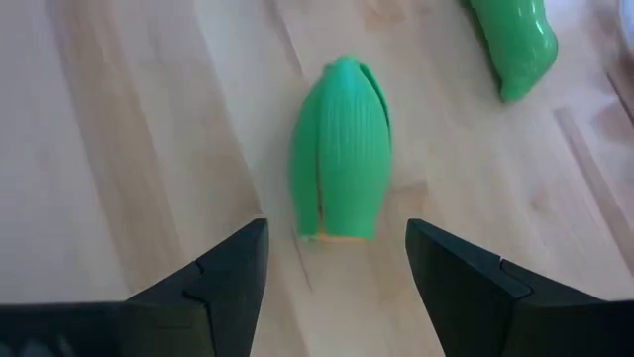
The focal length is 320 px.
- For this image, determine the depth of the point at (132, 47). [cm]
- 17.7 centimeters
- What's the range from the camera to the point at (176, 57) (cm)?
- 17.8 centimeters
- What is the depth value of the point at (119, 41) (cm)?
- 17.7 centimeters
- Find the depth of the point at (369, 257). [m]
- 0.166 meters
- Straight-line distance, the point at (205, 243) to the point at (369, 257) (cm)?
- 8.4 centimeters
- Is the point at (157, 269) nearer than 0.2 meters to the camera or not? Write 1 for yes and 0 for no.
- 1
